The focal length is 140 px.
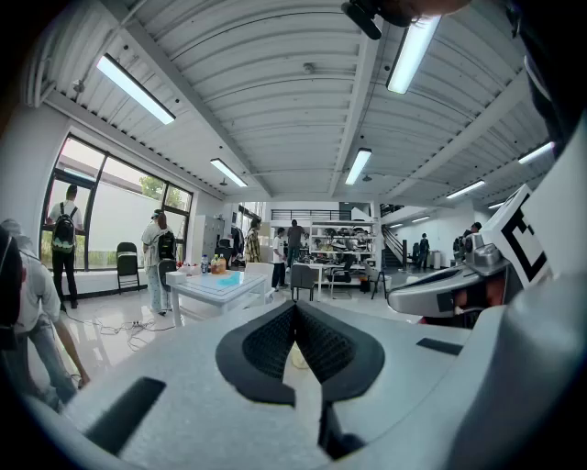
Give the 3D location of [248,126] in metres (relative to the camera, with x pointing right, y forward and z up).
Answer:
(-0.685, 1.772, 1.646)

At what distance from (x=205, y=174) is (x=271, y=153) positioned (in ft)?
6.78

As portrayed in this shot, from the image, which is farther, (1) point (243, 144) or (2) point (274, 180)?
(2) point (274, 180)

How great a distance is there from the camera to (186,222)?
11.657ft

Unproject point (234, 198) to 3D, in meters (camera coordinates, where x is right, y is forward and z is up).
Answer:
(-2.115, 4.746, 1.249)

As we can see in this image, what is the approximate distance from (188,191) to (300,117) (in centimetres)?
378.6

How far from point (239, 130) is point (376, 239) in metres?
4.25

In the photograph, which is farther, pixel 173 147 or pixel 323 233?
pixel 323 233

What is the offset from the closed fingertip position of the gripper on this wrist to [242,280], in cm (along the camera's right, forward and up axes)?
(-47.2, 109.9, -38.6)

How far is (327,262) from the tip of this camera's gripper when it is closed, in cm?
313.6

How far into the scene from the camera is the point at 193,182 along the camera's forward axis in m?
3.29

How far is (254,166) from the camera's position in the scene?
2.98 meters

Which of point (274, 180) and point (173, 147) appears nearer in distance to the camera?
point (173, 147)

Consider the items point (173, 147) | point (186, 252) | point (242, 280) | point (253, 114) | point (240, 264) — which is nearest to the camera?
point (242, 280)

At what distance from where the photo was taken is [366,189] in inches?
151.07

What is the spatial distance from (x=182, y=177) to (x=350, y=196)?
4.90 m

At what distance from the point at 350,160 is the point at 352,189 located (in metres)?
1.55

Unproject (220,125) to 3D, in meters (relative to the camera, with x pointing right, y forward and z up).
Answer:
(-1.100, 1.663, 1.649)

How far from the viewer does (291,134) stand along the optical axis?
197.7 centimetres

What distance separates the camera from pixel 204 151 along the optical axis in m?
2.31

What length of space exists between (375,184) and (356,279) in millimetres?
2747

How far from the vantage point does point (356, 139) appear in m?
1.93

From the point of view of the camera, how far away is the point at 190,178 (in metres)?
3.14

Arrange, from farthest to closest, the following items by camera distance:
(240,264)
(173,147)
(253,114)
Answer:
(240,264) > (173,147) > (253,114)

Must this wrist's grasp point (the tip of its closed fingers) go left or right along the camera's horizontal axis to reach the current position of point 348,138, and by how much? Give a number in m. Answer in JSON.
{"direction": "right", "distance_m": 0.819}

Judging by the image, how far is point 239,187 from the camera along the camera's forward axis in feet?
13.87

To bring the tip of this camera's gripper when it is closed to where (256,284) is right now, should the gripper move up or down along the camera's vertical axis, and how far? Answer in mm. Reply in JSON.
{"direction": "down", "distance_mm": 419}
